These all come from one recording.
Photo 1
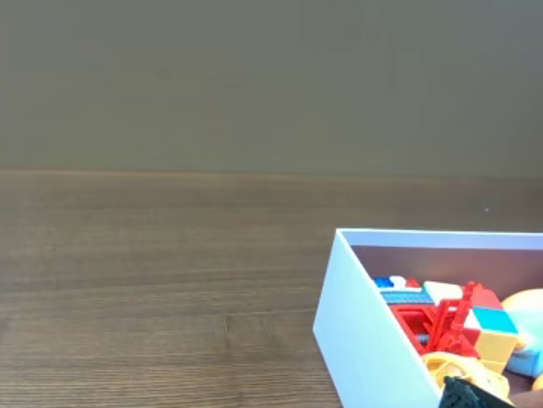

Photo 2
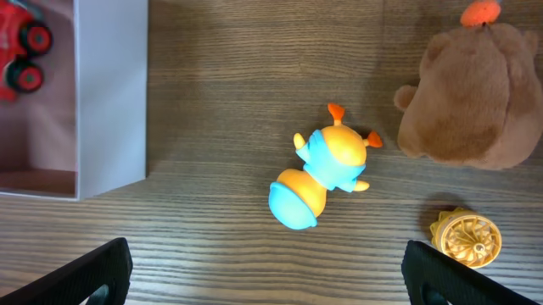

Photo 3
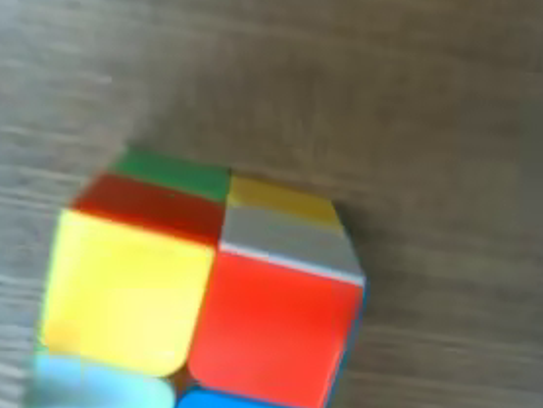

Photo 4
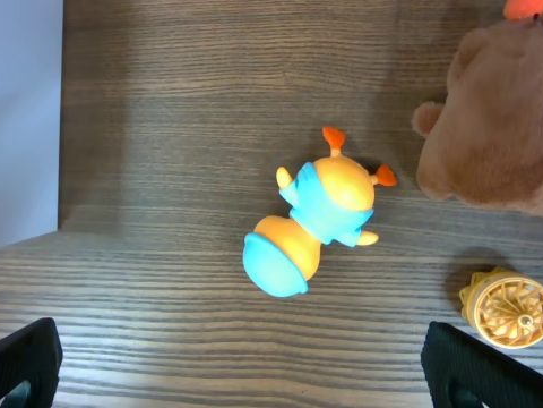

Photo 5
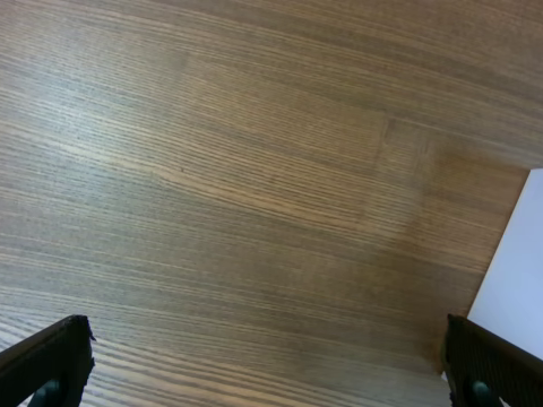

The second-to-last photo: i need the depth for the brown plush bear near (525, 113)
Its depth is about 18.5 cm.
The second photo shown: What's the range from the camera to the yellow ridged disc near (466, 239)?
24.1 cm from the camera.
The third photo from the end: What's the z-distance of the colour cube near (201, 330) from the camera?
Close to 10.0 cm.
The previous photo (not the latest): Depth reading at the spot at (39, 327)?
Close to 8.2 cm.
